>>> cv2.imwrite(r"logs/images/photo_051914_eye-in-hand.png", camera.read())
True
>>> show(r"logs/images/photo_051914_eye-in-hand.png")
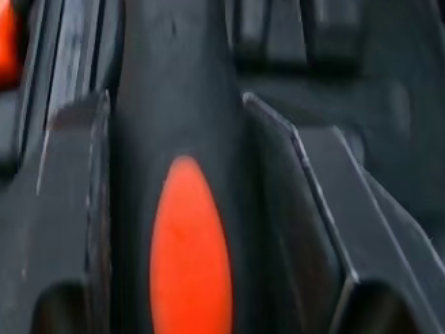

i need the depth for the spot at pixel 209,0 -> about 8.9 centimetres
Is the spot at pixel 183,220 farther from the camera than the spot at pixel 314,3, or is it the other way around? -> the spot at pixel 314,3
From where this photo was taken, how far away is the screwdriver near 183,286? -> about 6.9 centimetres
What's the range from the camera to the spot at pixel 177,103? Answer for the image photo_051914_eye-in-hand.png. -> about 8.0 centimetres
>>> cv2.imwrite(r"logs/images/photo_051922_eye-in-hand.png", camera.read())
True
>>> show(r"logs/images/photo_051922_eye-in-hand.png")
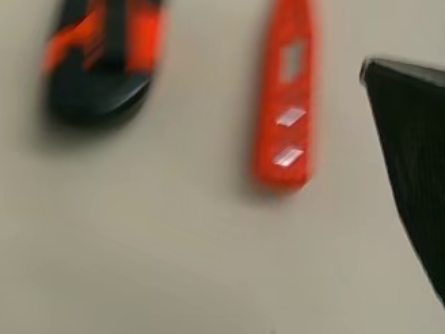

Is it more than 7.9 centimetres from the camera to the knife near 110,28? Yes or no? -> yes
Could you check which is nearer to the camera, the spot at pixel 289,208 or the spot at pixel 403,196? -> the spot at pixel 403,196
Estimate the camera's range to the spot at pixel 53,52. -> about 16.8 centimetres
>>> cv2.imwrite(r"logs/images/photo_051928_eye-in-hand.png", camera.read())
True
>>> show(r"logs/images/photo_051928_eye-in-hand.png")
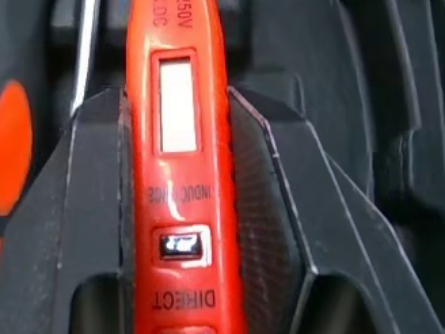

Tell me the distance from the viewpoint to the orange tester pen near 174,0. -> about 9.7 centimetres
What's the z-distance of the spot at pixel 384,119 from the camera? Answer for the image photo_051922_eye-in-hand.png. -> about 9.5 centimetres
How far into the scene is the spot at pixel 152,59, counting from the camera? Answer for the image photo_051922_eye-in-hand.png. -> about 16.9 centimetres
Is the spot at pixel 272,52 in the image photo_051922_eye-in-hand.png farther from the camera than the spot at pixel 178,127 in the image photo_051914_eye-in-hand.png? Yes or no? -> yes
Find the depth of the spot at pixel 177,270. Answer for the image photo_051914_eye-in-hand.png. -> about 6.9 centimetres
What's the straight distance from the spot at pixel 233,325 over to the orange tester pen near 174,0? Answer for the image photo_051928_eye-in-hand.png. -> about 5.7 centimetres
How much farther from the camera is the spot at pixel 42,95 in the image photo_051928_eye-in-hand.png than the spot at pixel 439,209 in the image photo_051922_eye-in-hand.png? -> 5.4 centimetres
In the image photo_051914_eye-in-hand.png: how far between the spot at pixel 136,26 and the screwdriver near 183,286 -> about 4.3 centimetres
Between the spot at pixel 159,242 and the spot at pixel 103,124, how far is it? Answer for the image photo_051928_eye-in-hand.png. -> about 1.9 centimetres
